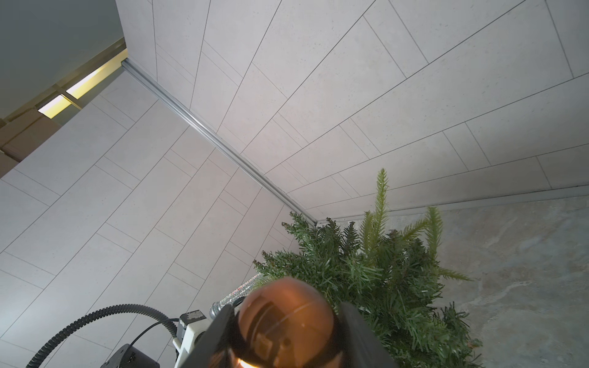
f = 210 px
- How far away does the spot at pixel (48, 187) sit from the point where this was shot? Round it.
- 60 cm
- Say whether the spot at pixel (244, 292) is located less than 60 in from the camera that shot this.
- yes
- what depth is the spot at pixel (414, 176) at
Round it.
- 54 cm
